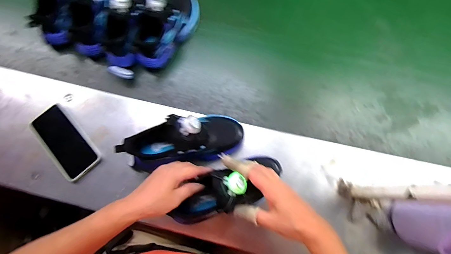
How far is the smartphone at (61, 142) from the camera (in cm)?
51.6
